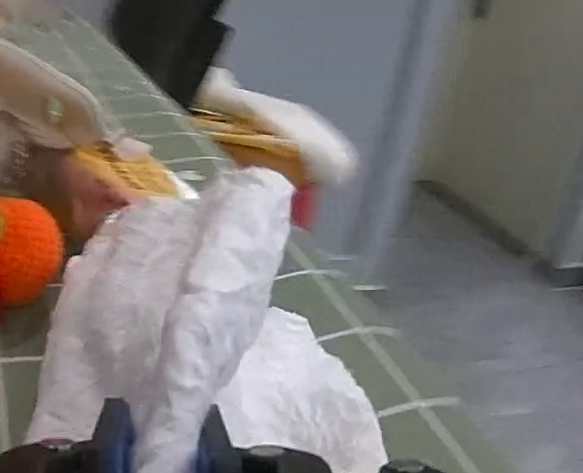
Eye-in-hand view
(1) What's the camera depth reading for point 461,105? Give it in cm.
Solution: The camera is 275.7 centimeters from point 461,105.
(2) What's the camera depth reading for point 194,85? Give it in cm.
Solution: The camera is 70.5 centimeters from point 194,85.
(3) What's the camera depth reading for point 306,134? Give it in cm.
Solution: The camera is 106.0 centimeters from point 306,134.
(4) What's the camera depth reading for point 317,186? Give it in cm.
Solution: The camera is 111.4 centimeters from point 317,186.
